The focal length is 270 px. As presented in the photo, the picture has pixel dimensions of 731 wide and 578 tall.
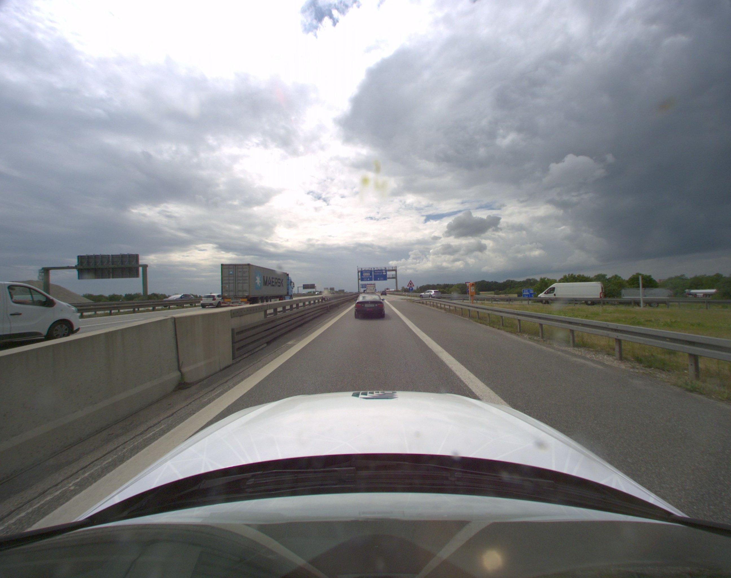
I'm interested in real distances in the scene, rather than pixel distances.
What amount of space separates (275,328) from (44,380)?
5.83m

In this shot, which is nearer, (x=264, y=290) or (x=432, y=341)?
(x=432, y=341)

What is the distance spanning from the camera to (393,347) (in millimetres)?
7200

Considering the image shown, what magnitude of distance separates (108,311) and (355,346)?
2565 cm

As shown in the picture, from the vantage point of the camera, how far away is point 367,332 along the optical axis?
9790 millimetres

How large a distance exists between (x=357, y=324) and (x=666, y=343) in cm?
936

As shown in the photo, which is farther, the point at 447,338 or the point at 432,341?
the point at 447,338

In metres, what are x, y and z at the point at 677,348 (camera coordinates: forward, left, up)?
(4.53, -5.08, -1.00)

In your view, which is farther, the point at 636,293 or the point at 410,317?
the point at 636,293

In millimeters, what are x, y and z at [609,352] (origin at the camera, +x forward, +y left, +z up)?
(6231, -5433, -1471)

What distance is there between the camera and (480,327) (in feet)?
35.0

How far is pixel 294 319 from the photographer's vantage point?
10.7 meters

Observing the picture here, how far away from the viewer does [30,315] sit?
8196 millimetres

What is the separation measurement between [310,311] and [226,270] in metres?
12.7

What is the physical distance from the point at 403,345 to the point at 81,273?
6438cm

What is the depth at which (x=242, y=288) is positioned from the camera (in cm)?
2247

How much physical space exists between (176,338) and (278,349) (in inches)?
122

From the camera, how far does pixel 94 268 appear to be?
4642cm

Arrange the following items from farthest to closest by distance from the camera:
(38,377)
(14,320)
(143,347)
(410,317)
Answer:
1. (410,317)
2. (14,320)
3. (143,347)
4. (38,377)

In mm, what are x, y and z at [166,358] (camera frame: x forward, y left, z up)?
(4182, 3118, -1069)

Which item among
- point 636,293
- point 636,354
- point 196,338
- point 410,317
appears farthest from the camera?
point 636,293

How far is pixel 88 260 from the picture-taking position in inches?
1855

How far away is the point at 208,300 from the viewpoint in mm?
25991
